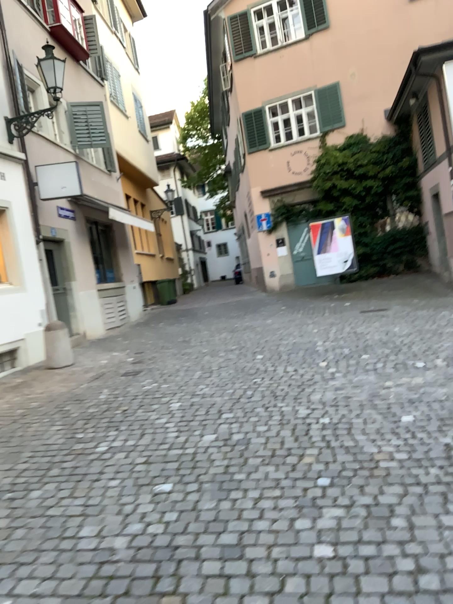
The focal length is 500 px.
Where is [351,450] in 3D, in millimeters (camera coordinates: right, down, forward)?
(808, 994, 3223)

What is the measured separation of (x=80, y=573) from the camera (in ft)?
7.37

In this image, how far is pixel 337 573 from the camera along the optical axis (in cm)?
206

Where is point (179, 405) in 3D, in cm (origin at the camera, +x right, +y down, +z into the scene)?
(-41, 99, 451)

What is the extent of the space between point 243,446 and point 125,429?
1.09 meters

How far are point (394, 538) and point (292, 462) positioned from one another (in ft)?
3.08

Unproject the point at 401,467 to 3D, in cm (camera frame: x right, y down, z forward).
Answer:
(102, 100, 293)

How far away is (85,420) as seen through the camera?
4.37 m

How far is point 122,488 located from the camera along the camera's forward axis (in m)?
3.02

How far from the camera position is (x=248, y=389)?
4.79 m

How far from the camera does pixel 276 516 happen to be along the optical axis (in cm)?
252

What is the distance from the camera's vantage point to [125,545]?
7.95 feet

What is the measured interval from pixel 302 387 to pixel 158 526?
242cm

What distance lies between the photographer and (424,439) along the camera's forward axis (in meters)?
3.31

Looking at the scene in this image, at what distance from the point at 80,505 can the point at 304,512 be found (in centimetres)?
127

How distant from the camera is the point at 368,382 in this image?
470 centimetres
